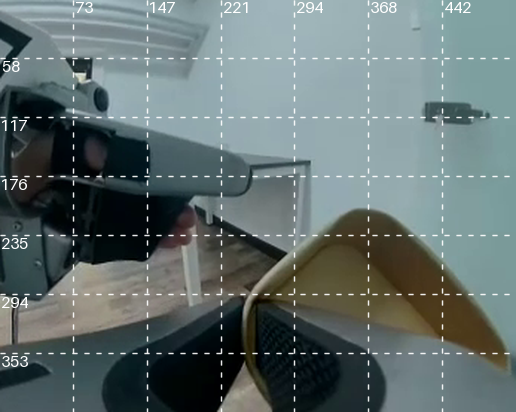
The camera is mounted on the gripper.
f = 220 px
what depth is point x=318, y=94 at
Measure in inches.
That's 48.7 in.
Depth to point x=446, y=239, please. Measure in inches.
The depth is 31.2 in.
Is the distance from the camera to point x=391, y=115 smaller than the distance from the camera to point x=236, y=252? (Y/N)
Y
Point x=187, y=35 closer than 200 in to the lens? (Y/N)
Y
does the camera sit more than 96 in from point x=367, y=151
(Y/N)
N
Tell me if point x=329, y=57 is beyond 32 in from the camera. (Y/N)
Y
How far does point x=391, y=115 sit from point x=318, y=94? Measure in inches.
Roughly 17.9 in.
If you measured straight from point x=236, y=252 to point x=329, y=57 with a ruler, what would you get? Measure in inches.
Best guess: 61.7 in.
